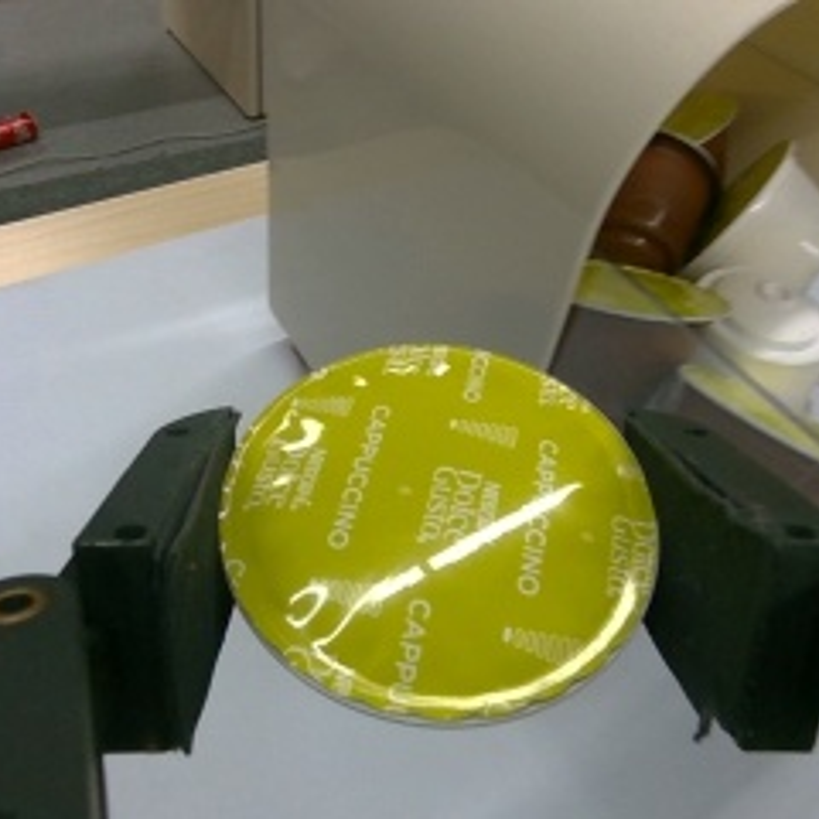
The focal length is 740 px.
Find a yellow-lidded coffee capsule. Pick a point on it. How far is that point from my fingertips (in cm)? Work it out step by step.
Where the fingertips would meet: at (435, 452), depth ≈ 11.2 cm
Yellow-lidded coffee capsule: at (441, 537), depth ≈ 7.7 cm
Ahead = object depth − fingertip depth = 7.7 − 11.2 = -3.5 cm
Right of the fingertips ≈ -0.3 cm
Down from the fingertips ≈ 0.7 cm
Total distance = √(ahead² + right² + down²) = √((-3.5)² + (-0.3)² + 0.7²) = 3.6 cm
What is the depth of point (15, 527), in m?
0.280
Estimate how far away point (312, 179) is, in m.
0.258
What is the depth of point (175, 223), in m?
0.425
